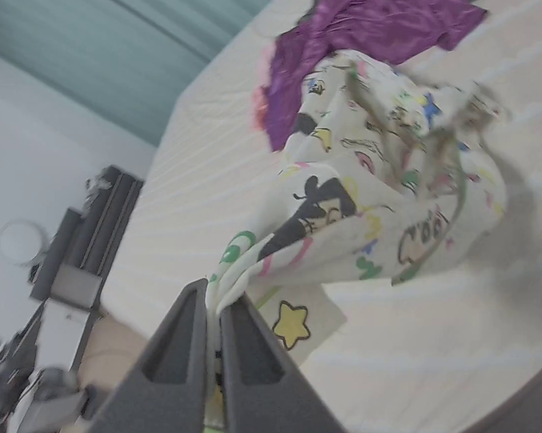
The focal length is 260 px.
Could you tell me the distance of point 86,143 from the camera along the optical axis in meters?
2.272

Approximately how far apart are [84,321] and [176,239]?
7.920ft

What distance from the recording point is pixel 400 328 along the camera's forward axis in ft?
0.920

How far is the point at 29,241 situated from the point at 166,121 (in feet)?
6.606

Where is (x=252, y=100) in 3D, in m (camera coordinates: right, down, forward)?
(-0.048, -0.352, 0.741)

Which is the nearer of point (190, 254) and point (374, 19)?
point (374, 19)

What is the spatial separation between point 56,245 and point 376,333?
8.738 feet

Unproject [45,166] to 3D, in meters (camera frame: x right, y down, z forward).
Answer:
(-2.469, -0.431, 2.138)

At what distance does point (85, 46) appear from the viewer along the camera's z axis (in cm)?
149.8

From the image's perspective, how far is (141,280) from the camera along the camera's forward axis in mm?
846

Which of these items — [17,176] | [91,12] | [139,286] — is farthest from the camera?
[17,176]

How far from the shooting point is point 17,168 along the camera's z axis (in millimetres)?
1910

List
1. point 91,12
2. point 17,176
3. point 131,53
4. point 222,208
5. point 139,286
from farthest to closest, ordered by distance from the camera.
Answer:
point 17,176
point 131,53
point 91,12
point 139,286
point 222,208

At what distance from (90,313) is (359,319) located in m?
2.877

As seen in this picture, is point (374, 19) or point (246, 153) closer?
point (374, 19)

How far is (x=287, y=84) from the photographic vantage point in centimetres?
49.8

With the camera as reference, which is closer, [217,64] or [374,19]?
[374,19]

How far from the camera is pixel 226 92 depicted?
0.946m

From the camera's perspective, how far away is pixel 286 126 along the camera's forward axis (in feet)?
1.623

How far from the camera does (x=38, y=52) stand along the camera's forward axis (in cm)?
147.7

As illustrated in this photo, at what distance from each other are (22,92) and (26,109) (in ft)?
0.720

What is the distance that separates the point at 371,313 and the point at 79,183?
3136mm

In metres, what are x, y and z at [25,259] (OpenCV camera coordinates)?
(-2.486, 0.623, 1.985)
